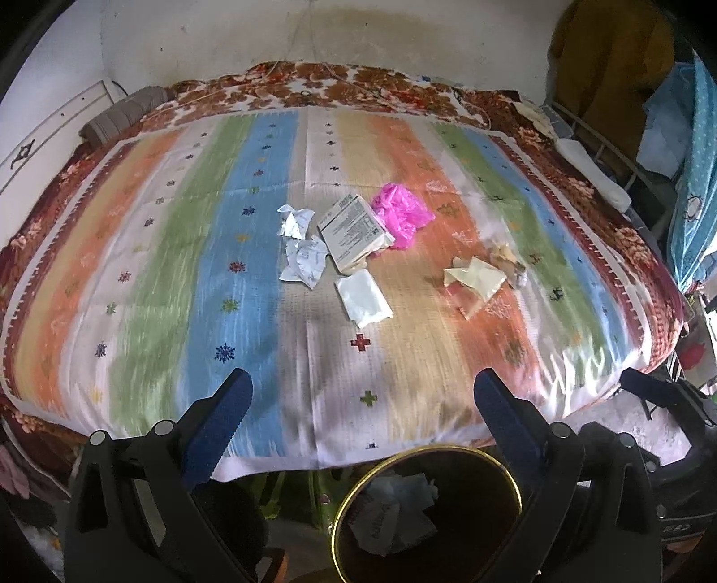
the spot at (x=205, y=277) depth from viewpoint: 31.3 cm
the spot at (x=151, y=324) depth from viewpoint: 26.4 cm
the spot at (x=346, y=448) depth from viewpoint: 24.6 cm
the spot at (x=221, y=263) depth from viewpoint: 32.9 cm
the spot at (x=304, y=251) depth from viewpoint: 31.6 cm
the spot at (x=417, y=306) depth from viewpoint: 32.6 cm
